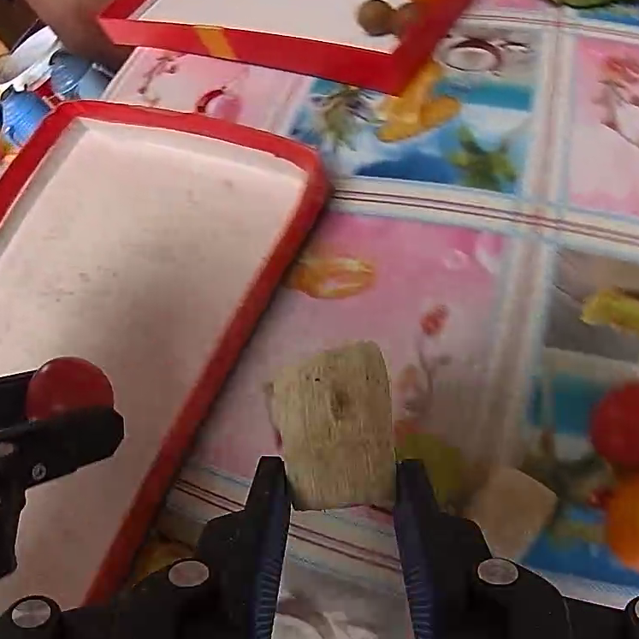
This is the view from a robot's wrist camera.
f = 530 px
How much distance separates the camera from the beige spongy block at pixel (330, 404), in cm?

11.3 centimetres

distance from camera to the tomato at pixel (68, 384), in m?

0.164 metres

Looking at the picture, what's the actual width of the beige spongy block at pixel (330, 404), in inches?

1.0 inches

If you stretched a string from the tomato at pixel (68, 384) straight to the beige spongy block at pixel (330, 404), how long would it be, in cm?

10.4 centimetres

